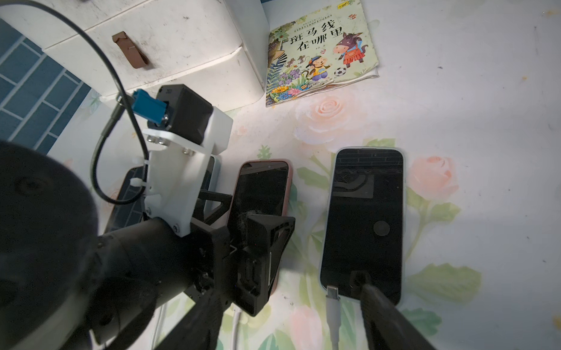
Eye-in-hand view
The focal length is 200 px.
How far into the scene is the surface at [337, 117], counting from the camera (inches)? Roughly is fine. around 11 inches
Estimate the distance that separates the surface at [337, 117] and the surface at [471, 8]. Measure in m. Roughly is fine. around 0.23 meters
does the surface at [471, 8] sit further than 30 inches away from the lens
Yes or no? no
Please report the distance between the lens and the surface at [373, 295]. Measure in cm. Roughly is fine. around 8 centimeters
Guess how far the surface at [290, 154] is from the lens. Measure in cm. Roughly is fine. around 28 centimeters
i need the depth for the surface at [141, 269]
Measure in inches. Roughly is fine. around 5 inches
